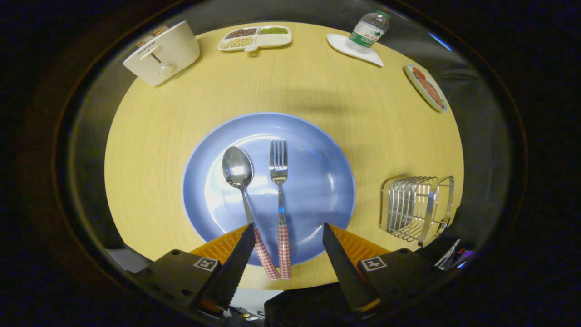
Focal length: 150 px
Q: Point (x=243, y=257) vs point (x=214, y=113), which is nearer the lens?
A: point (x=243, y=257)
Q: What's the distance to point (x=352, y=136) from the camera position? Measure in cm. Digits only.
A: 20.4
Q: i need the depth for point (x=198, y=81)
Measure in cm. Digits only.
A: 17.6
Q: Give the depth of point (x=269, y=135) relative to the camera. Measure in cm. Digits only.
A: 17.6
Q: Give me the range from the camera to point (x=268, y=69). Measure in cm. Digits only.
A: 19.5
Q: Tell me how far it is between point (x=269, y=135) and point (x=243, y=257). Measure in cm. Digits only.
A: 15.4
